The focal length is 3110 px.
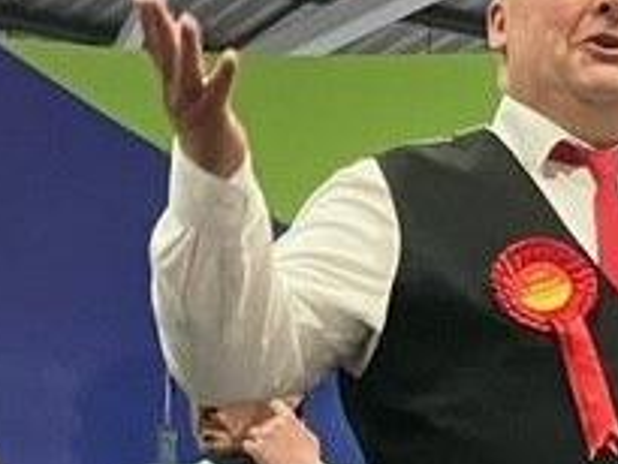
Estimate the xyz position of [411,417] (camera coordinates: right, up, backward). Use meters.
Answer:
(0.08, -0.15, -2.45)

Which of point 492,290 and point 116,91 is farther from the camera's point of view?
point 116,91

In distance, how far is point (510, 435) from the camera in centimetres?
241

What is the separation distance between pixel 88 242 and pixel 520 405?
9.36 ft

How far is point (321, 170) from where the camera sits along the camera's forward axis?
17.4ft

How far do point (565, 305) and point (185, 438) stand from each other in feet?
8.94

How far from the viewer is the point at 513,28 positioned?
2.69 meters

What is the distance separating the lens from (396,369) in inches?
97.0

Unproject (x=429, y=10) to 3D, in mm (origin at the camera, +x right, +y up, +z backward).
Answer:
(477, 876, -12351)

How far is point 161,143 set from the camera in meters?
5.29

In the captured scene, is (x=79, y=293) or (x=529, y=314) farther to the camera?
(x=79, y=293)

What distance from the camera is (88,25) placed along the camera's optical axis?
487 inches

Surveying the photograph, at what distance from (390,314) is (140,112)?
286cm

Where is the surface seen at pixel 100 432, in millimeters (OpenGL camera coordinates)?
(-340, -328, -5113)

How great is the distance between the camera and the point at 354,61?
5.31 meters

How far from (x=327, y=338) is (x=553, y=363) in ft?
0.59

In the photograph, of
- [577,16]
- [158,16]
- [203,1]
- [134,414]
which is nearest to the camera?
[158,16]

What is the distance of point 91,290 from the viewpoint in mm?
5193

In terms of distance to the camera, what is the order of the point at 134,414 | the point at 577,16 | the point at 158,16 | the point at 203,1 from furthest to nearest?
the point at 203,1
the point at 134,414
the point at 577,16
the point at 158,16

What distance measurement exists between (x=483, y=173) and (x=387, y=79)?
2.75m

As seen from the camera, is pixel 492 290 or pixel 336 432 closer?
pixel 492 290

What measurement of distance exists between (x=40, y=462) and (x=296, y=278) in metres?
2.67

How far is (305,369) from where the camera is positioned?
7.97 ft
